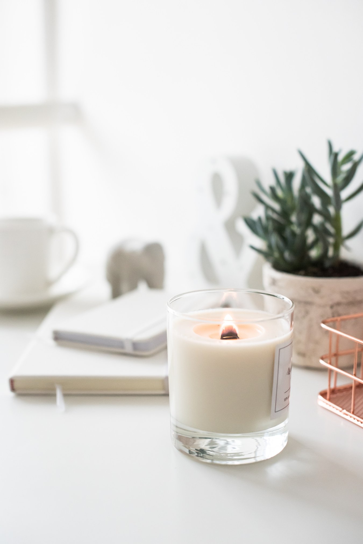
<question>How distant is the gray elephant figurine @ 135,266 from the clear glass jar @ 230,372?</question>
<answer>Around 34.7 centimeters.</answer>
<question>The candle label — real length?</question>
<answer>Around 4.7 centimeters.</answer>
<question>Hey, how wide's the gray elephant figurine?</question>
<answer>Around 6.2 centimeters.</answer>
<question>At what distance from the camera does the white wax appear?</question>
<answer>Around 45.7 centimeters.</answer>
<question>Which one is less deep in the scene, the clear glass jar or the gray elephant figurine?</question>
<answer>The clear glass jar.</answer>
<question>Could you tell me how long the clear glass jar is in the real world?</question>
<answer>Around 10.3 centimeters.</answer>
